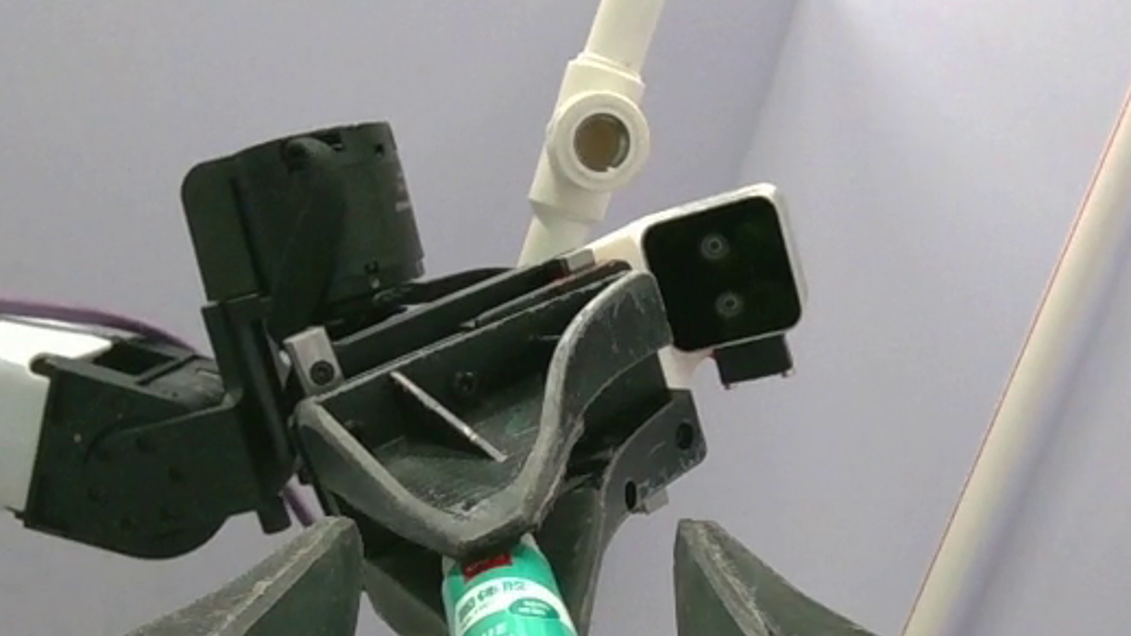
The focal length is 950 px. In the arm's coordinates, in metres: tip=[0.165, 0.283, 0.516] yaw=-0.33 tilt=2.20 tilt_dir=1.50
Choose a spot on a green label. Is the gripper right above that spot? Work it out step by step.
Green label: at (508, 619)
Going straight down, the gripper lands at: (506, 577)
Offset right in the image ≈ 0.001 m
Offset up in the image ≈ -0.013 m
Image right, in the arm's axes = (cos(yaw), sin(yaw)) = (cos(-0.33), sin(-0.33)) = (0.946, -0.324)
Image up, in the arm's axes = (-sin(yaw), cos(yaw)) = (0.324, 0.946)
Move = offset right × image right + offset up × image up = 0.001 × (0.946, -0.324) + (-0.013) × (0.324, 0.946) = (-0.003, -0.013) m
Target = tip + move = (0.165, 0.283) + (-0.003, -0.013) = (0.162, 0.270) m
Distance to move = √((-0.003)² + (-0.013)²) = 0.013 m
Lined up (within 0.02 m)? 0.013 < 0.02, so yes
